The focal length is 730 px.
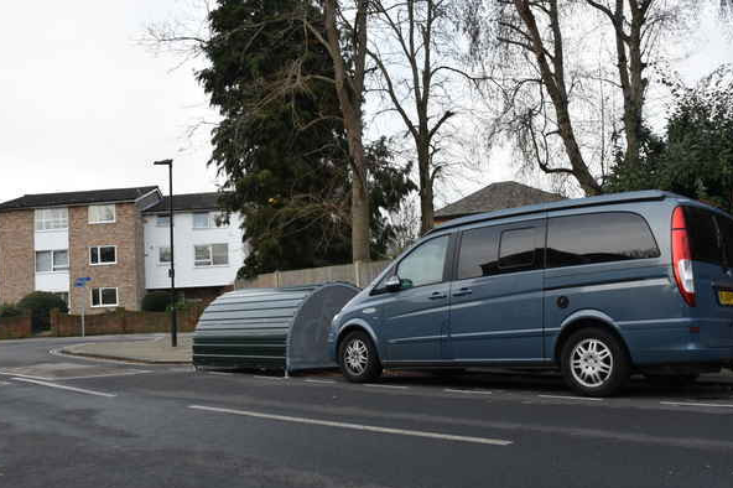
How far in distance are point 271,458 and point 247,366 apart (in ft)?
26.4

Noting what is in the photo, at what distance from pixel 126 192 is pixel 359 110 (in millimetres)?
37693

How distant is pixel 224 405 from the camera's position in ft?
30.0

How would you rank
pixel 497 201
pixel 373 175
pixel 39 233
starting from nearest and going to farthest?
1. pixel 373 175
2. pixel 39 233
3. pixel 497 201

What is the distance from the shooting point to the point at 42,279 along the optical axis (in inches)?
2025

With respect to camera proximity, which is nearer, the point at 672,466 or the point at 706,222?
the point at 672,466

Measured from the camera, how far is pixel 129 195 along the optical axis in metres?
52.3

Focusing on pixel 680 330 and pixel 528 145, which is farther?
pixel 528 145

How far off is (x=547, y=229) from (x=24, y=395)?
848 cm

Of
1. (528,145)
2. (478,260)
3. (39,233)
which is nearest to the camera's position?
(478,260)

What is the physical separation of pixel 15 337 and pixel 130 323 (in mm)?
6462

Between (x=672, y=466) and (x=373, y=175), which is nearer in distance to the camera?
(x=672, y=466)

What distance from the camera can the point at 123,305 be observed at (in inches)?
2027

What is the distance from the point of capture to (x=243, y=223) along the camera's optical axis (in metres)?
28.2

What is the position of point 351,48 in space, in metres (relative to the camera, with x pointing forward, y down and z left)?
(21.16, -5.55, 0.45)

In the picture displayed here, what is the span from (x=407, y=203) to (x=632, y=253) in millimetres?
20023

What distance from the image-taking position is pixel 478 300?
967cm

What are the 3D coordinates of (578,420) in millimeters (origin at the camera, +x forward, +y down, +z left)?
(6987, 1682, -2022)

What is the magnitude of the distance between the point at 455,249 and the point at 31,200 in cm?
5059

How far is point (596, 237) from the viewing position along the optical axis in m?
8.68

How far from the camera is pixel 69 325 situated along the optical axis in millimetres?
41247

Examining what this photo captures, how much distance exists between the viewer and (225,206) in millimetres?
29198

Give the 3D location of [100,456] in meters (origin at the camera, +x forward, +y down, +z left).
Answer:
(6.40, 1.88, 2.35)
